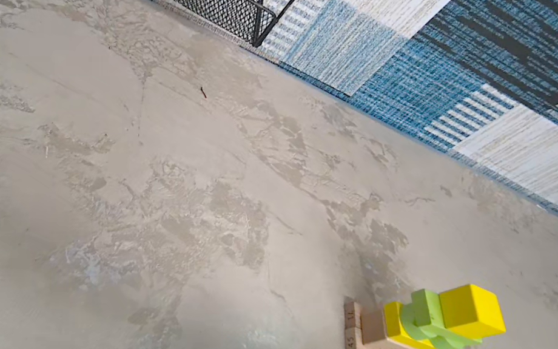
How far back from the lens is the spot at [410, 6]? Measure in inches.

23.6

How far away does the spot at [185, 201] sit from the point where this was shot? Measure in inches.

15.9

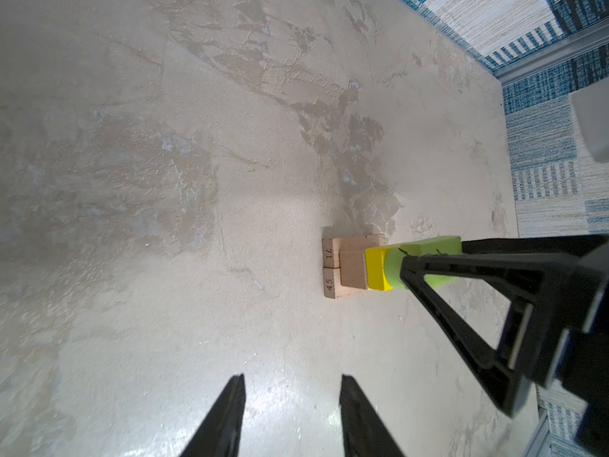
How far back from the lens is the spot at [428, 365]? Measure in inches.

13.3

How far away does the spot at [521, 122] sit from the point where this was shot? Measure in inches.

24.4

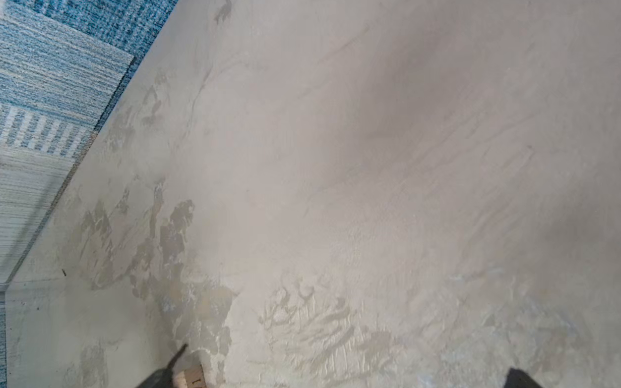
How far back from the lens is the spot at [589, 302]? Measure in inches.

4.5

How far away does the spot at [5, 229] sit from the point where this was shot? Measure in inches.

23.6

